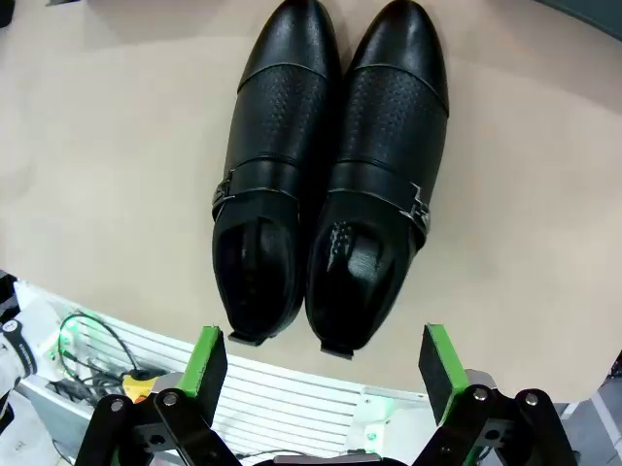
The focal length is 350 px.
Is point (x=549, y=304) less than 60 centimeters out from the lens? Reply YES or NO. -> YES.
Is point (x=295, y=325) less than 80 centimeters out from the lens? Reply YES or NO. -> YES.
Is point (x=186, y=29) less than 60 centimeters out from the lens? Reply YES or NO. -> YES.
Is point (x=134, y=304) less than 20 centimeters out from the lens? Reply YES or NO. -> NO.
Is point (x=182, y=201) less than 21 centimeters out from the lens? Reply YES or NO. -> NO.
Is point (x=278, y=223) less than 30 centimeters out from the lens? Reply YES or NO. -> YES.
